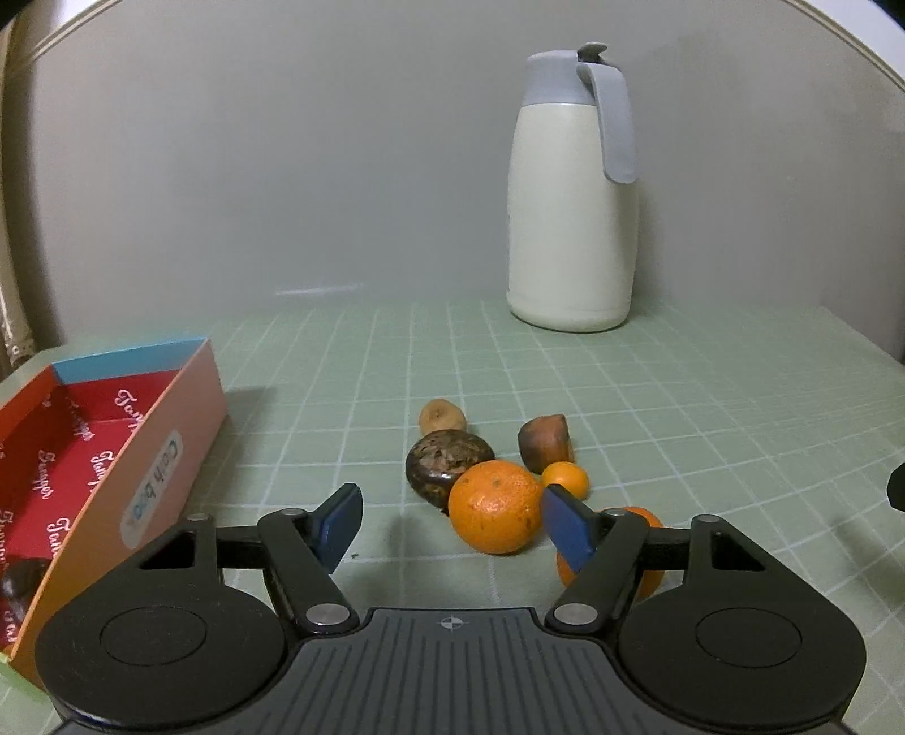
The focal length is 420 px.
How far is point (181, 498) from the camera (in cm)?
18.7
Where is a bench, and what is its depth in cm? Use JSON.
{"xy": [707, 407], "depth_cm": 26.3}
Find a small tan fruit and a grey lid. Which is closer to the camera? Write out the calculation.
Small tan fruit: pixel (442, 417), depth ≈ 22.7 cm
Grey lid: pixel (556, 80), depth ≈ 28.1 cm
Depths: 22.7 < 28.1
Closer to the camera: small tan fruit
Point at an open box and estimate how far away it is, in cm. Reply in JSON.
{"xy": [170, 447], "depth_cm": 18.2}
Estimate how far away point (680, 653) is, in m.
0.05
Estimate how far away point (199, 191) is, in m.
0.42
